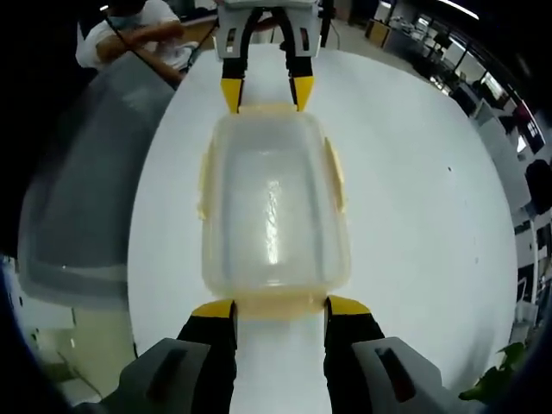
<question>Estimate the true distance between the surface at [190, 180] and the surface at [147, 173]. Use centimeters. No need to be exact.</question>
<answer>Approx. 9 centimetres.</answer>
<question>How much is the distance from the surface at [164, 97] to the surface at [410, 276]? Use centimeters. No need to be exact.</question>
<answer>Approx. 55 centimetres.</answer>
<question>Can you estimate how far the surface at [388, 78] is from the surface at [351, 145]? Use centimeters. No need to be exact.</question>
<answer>Approx. 41 centimetres.</answer>
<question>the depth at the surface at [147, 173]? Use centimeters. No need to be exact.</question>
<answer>Approx. 22 centimetres.</answer>
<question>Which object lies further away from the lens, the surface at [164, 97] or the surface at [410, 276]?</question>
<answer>The surface at [164, 97].</answer>
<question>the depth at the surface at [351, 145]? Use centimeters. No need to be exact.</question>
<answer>Approx. 25 centimetres.</answer>
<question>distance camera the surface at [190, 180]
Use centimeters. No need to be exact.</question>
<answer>Approx. 22 centimetres.</answer>
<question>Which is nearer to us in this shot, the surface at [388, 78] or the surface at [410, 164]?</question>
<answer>The surface at [410, 164].</answer>
